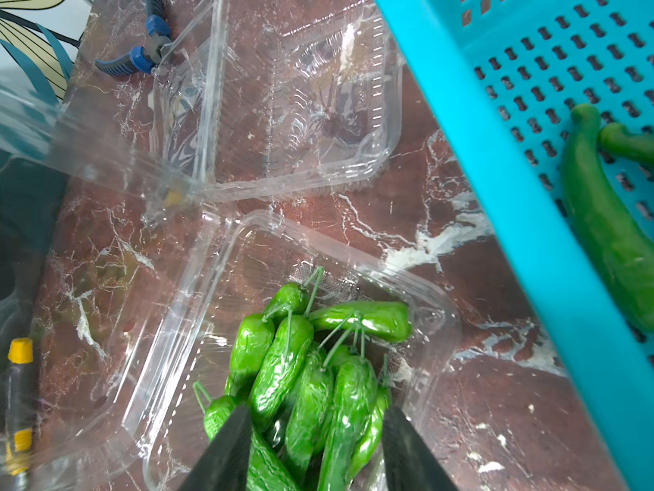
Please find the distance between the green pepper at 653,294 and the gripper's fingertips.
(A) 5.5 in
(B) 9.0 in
A
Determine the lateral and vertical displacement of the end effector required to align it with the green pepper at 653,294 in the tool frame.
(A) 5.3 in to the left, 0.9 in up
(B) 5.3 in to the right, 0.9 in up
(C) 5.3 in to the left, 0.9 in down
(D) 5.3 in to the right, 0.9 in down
B
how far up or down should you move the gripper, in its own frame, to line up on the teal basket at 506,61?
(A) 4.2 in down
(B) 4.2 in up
B
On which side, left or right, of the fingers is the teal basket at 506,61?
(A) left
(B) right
B
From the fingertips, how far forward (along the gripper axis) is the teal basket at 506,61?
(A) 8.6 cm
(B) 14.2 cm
B
